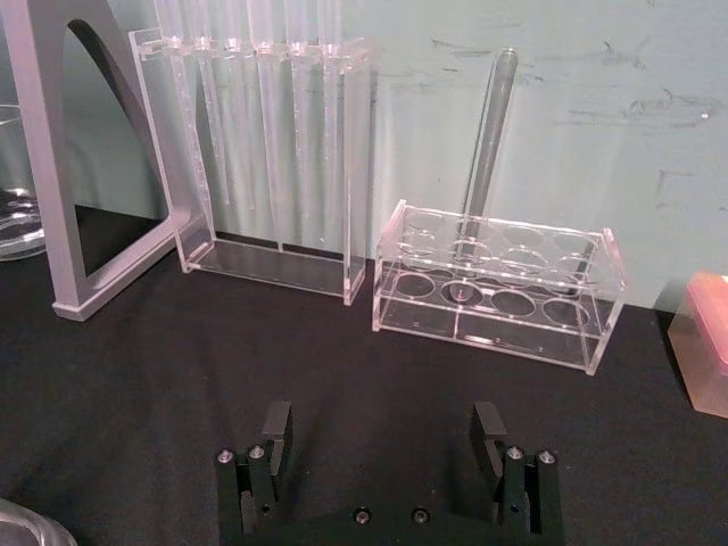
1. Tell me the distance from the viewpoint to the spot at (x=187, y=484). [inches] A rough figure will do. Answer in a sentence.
Relative to the camera, the spot at (x=187, y=484) sits at a depth of 9 in.
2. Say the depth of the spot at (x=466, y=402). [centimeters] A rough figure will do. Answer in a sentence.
Looking through the camera, the spot at (x=466, y=402) is about 28 cm away.
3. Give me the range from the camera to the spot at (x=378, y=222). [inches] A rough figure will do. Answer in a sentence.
Along the camera's viewing axis, the spot at (x=378, y=222) is 16 in out.
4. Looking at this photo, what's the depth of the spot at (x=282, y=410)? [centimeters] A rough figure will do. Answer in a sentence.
Measured from the camera, the spot at (x=282, y=410) is 16 cm away.
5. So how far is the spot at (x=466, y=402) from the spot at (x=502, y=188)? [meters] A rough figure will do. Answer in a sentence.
The real-world distance between the spot at (x=466, y=402) and the spot at (x=502, y=188) is approximately 0.17 m.
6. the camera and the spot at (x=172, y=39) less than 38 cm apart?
Yes.
